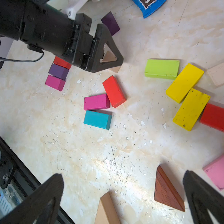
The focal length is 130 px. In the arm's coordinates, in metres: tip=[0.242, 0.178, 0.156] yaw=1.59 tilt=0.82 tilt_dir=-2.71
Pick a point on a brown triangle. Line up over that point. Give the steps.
Brown triangle: pixel (167, 192)
Spot straight below the gripper: (155, 159)
Error right in the picture ≈ 0.019 m
Error up in the picture ≈ -0.036 m
Picture right, in the arm's axes = (cos(yaw), sin(yaw)) = (cos(1.59), sin(1.59)) = (-0.019, 1.000)
Picture up, in the arm's axes = (-sin(yaw), cos(yaw)) = (-1.000, -0.019)
Move = error right × picture right + error up × picture up = 0.019 × (-0.019, 1.000) + (-0.036) × (-1.000, -0.019) = (0.036, 0.020) m
Target = tip + move = (0.242, 0.178) + (0.036, 0.020) = (0.278, 0.198) m
Distance to move = √(0.036² + 0.020²) = 0.041 m
Lined up before the move (within 0.02 m)? 0.041 ≥ 0.02, so no
